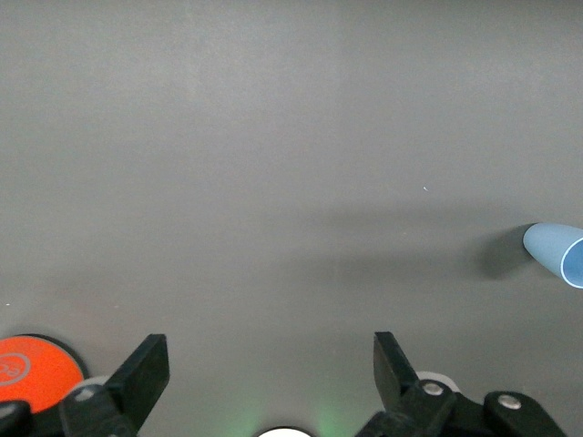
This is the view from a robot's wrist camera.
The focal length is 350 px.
Pixel 200,70 — depth in inches?
19.7

What's the distance between pixel 218,267 and pixel 154,146 in inches?
8.4

Pixel 218,267: how much farther than pixel 444,420 in inches?
19.3

What depth would a depth sensor at the camera report for pixel 233,268 in inches?
23.0

